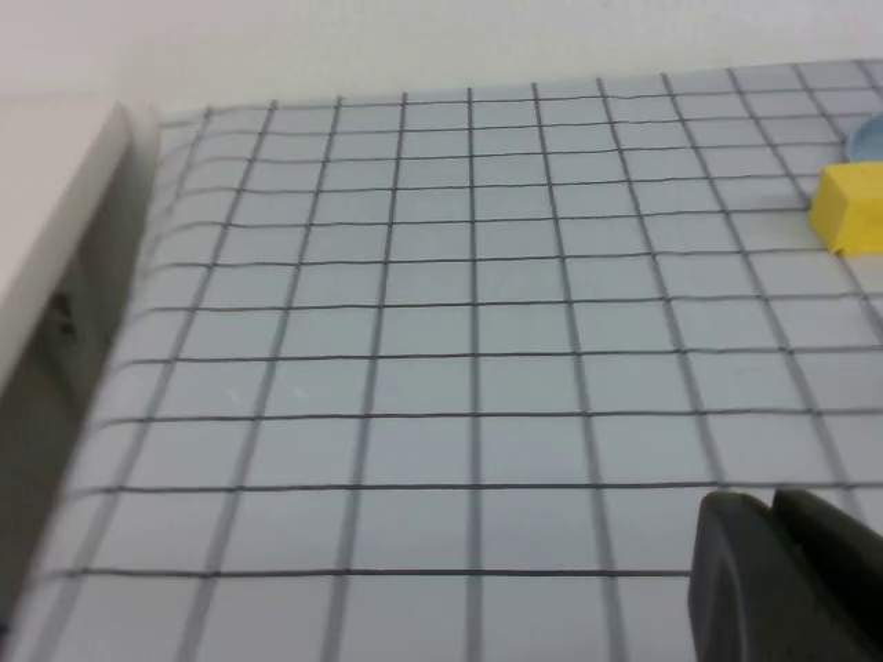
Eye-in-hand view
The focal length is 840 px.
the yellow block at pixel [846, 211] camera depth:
43.1 centimeters
